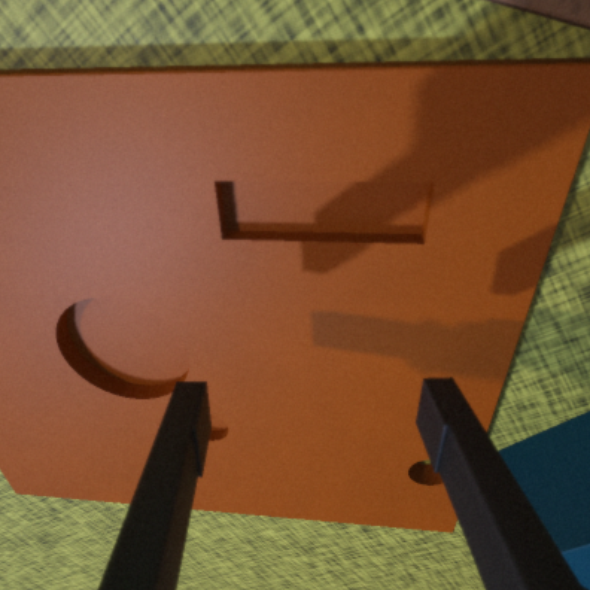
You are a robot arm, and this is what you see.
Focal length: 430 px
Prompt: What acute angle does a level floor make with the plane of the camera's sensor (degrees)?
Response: 36

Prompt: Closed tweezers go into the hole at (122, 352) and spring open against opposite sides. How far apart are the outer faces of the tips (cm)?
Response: 5

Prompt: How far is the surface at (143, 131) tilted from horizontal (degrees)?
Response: 0

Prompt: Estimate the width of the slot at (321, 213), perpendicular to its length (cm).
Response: 2

